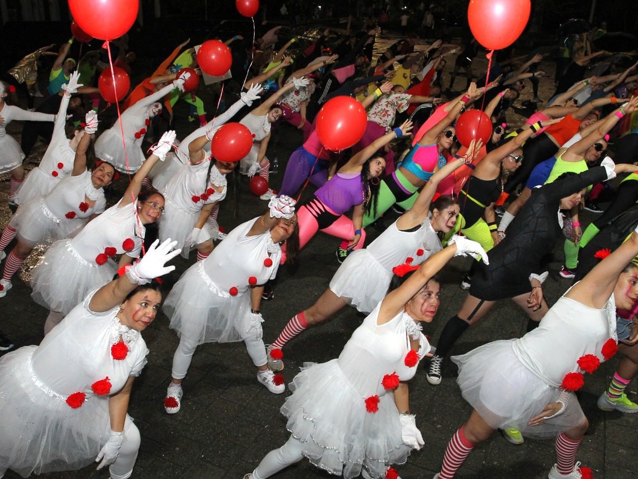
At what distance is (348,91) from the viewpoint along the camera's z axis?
9.20 m

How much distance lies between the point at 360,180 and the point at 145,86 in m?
4.16

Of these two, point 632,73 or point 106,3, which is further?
point 632,73

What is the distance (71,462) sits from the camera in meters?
3.50

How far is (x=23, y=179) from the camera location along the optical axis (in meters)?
7.84

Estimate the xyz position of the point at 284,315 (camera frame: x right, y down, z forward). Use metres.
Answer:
(-0.36, 0.79, 6.15)

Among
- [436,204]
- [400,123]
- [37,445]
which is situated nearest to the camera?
[37,445]

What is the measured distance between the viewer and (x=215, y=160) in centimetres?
613

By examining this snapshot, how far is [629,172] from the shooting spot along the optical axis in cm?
602

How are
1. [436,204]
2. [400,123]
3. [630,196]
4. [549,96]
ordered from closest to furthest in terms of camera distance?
[436,204], [630,196], [400,123], [549,96]

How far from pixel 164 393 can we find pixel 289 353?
1.22 metres

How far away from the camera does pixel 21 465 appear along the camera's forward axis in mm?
3397

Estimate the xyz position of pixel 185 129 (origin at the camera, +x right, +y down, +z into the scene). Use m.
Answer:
(-2.83, -2.33, 12.52)

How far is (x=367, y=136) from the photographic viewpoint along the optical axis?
7986 mm

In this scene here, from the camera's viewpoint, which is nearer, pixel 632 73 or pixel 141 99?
pixel 141 99

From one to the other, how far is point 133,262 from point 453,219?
2694 mm

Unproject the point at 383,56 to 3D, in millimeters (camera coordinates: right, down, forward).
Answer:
(1594, -4506, 14647)

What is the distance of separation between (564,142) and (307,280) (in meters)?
4.00

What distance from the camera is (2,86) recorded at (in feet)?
24.1

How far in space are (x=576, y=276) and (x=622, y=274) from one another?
1769 mm

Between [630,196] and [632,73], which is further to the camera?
[632,73]

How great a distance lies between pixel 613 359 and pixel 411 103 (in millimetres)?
5476

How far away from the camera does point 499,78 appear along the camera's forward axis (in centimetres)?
965
